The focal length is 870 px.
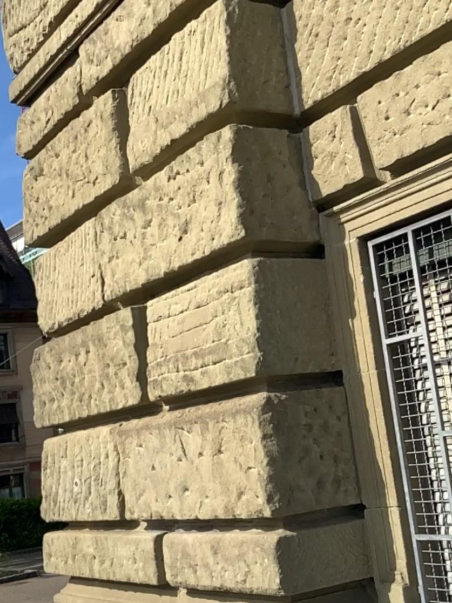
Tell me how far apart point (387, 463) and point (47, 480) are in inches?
80.3

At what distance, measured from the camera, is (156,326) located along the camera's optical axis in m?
3.67

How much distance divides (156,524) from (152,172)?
1495 mm

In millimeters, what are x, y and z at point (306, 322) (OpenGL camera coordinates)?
(301, -79, -3289)

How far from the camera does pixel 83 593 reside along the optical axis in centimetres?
420

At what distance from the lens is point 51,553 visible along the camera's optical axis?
4.46 m

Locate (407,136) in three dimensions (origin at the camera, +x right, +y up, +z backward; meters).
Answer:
(0.61, 0.56, -3.04)

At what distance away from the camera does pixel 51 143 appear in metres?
4.45

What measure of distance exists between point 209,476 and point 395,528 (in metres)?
0.72

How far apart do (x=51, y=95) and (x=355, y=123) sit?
189 cm

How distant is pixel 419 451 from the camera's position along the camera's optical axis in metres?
3.23

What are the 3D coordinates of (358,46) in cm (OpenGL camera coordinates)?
(47, 90, -319)

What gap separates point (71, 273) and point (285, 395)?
156 centimetres

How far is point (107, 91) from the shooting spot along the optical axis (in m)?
4.02

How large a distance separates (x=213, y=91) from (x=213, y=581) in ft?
6.25

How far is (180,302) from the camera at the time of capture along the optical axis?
3543 mm

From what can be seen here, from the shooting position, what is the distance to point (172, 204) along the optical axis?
3582 millimetres

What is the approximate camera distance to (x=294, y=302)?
329cm
